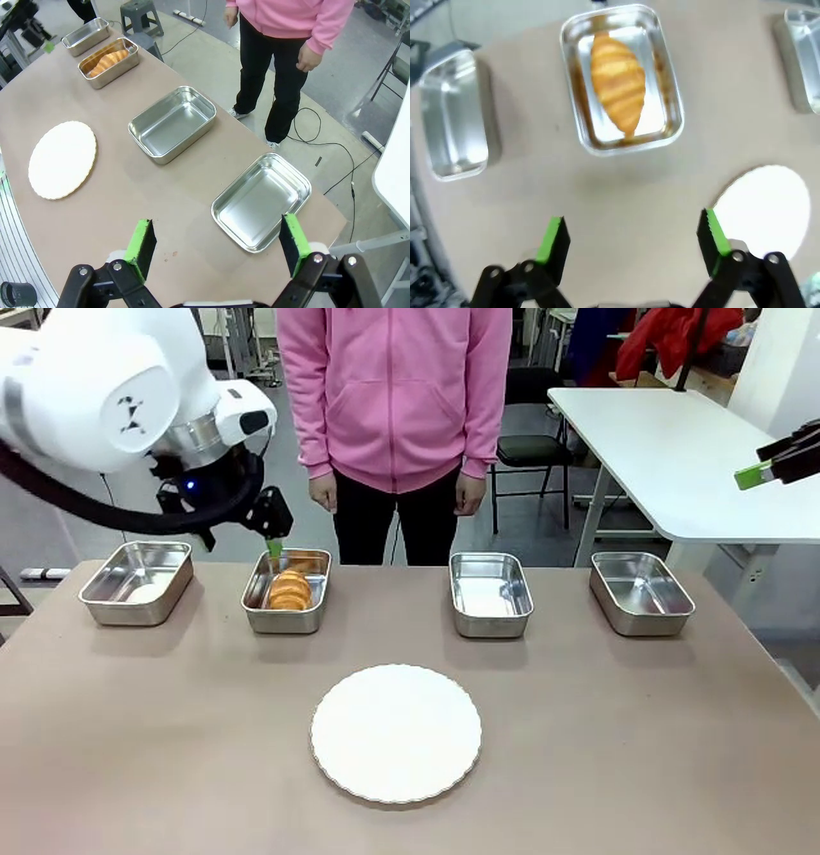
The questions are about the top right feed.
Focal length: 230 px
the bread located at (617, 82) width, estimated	6.5 centimetres
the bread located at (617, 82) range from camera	27.5 centimetres
